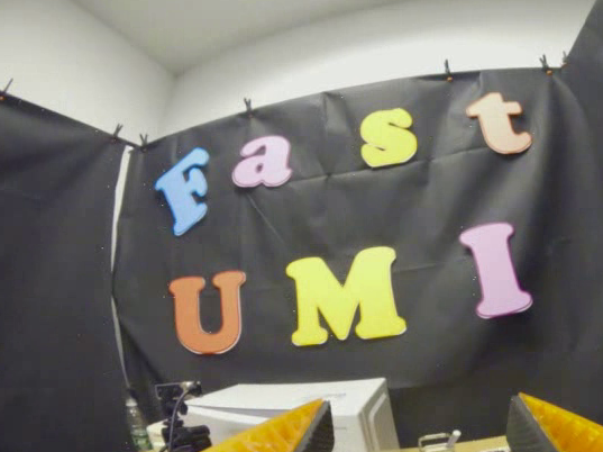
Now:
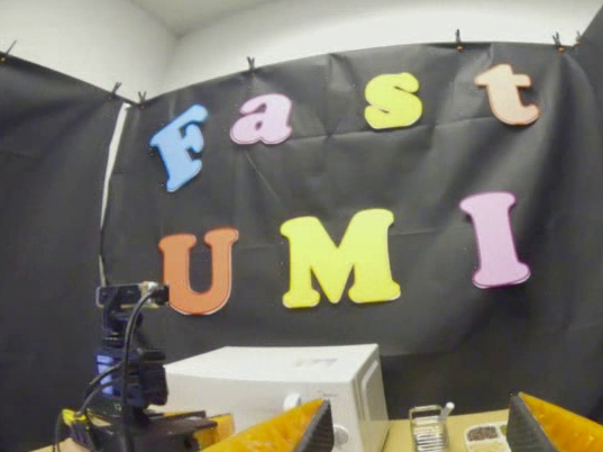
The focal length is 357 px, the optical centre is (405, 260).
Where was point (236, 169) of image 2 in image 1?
[240, 212]
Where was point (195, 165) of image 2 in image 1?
[200, 209]
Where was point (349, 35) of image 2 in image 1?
[342, 71]
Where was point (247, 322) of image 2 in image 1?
[259, 360]
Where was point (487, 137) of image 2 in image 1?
[483, 168]
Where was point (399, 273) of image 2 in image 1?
[403, 308]
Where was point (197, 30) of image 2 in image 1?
[193, 70]
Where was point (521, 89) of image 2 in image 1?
[512, 117]
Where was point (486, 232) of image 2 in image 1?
[487, 263]
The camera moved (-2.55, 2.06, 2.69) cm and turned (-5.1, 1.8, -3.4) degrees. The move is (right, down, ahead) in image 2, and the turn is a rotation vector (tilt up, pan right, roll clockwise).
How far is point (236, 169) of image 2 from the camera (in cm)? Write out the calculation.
Match in image 1: (240, 212)
Lens distortion: too large to triangulate
Depth ≈ 109.1 cm
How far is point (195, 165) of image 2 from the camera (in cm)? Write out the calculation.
Match in image 1: (200, 209)
Lens distortion: too large to triangulate
Depth ≈ 108.2 cm
